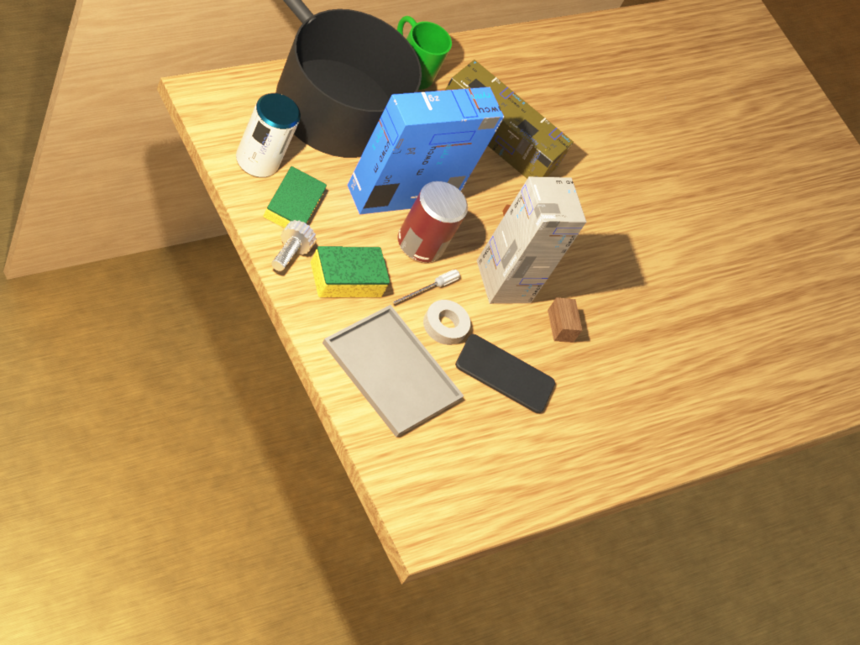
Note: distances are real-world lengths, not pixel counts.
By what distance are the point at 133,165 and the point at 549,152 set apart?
35.88 inches

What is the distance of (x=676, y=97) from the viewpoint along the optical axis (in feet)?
10.05

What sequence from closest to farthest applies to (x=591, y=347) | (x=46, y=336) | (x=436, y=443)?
(x=436, y=443)
(x=591, y=347)
(x=46, y=336)

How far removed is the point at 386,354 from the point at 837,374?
0.76 meters

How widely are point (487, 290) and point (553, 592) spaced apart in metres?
1.02

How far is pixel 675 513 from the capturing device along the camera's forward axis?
3.71m

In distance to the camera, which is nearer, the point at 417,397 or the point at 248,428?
the point at 417,397

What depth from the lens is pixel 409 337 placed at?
258.0 cm

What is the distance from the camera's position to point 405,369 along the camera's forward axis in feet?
8.36

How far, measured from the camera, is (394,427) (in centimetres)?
247.7

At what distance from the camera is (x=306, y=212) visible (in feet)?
8.58

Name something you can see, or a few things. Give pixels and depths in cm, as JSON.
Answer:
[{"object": "box", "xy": [518, 127], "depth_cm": 280.2}, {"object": "pot", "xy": [347, 74], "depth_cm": 282.5}]

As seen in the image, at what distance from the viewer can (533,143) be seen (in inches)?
110.00

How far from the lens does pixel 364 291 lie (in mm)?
2583

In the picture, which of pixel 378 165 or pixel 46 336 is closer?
pixel 378 165

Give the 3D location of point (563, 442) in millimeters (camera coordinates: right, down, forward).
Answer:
(190, 171, 2576)

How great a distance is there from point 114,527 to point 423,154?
1.06 m

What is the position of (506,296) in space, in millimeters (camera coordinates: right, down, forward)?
(114, -38, 2665)
